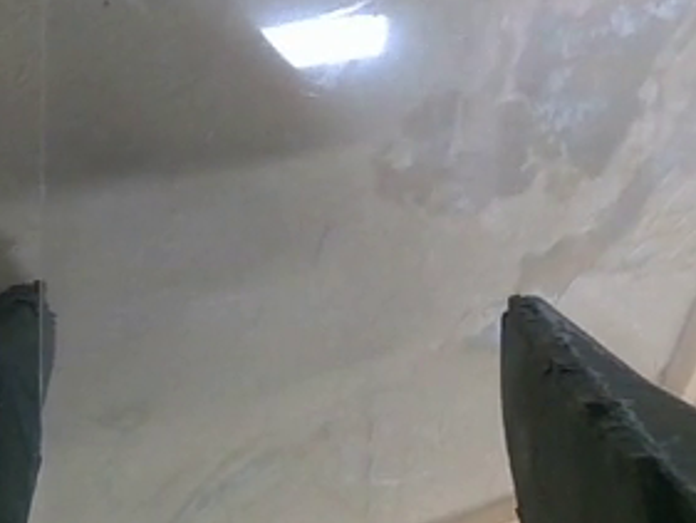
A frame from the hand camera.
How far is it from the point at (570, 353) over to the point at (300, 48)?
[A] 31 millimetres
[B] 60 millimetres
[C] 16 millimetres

B

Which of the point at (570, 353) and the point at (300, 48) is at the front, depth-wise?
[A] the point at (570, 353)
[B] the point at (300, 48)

A

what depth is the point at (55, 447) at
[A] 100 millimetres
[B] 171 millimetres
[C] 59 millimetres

B

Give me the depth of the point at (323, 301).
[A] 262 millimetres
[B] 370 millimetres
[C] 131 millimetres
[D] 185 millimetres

D

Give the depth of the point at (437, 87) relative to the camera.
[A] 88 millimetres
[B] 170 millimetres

B

